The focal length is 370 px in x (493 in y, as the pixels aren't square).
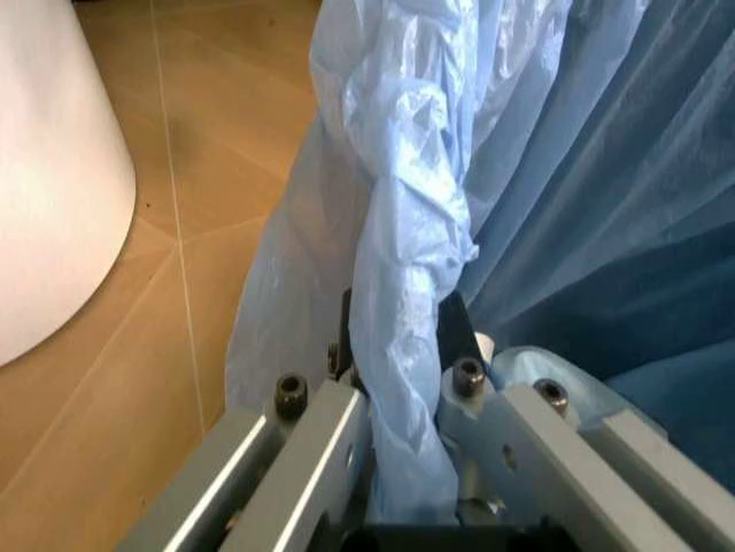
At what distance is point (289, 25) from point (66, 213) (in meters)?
0.479

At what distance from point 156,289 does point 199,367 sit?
99 mm

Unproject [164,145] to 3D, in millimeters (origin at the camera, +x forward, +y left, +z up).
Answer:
(549, 297, 147)

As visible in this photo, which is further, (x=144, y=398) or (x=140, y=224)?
(x=140, y=224)

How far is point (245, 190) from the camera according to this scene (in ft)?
1.762

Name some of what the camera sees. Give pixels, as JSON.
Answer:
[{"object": "bag", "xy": [552, 173]}]

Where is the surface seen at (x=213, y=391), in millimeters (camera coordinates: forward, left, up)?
(421, 172, -97)

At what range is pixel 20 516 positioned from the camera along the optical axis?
35.3cm

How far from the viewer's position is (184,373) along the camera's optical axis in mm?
425

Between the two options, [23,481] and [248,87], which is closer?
[23,481]

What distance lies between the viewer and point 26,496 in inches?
14.17

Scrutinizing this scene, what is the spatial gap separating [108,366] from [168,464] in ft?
0.372

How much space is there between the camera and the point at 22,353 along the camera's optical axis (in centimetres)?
39.6

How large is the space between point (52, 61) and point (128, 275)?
0.198 metres

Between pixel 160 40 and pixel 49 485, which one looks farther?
pixel 160 40

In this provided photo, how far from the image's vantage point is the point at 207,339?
1.457 feet

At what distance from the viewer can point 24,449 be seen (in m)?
0.374

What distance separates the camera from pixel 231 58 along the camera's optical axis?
644mm
